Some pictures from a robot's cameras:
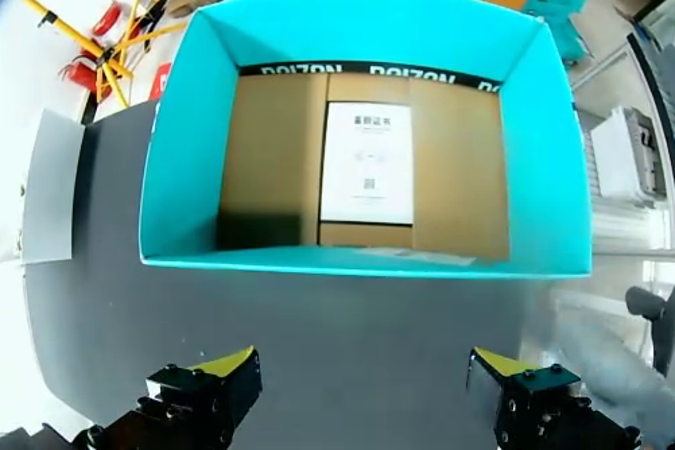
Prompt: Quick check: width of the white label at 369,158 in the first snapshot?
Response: Around 4.4 in

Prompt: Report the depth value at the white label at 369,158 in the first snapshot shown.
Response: Around 13.6 in

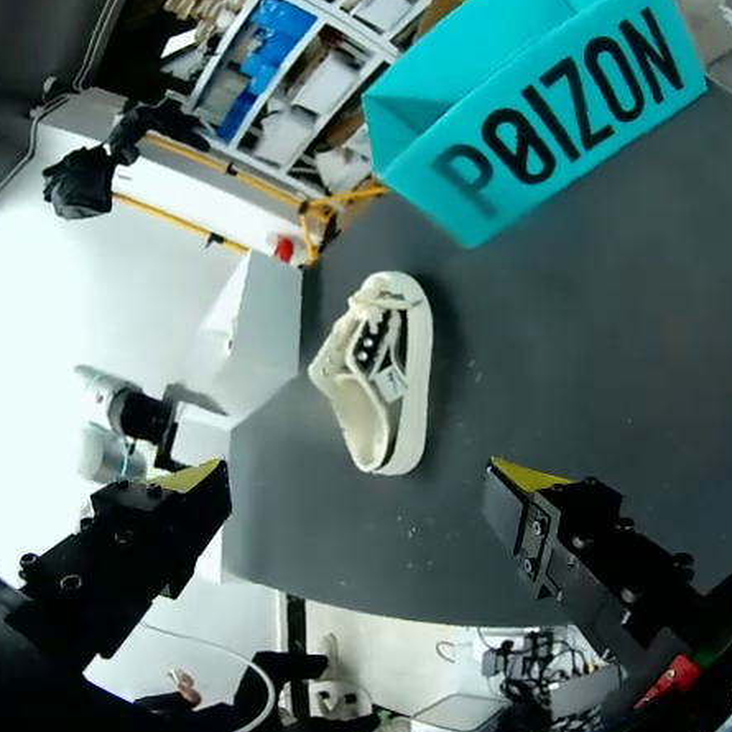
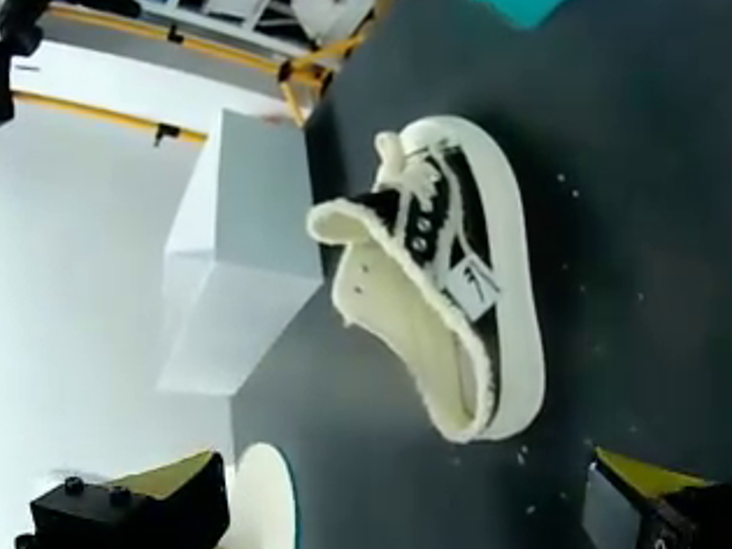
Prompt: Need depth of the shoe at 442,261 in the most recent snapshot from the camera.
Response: Around 12.1 in

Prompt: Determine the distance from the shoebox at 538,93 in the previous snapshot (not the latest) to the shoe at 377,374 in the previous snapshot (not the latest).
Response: Around 12.8 in

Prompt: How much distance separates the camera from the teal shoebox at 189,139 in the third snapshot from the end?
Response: Around 9.7 in

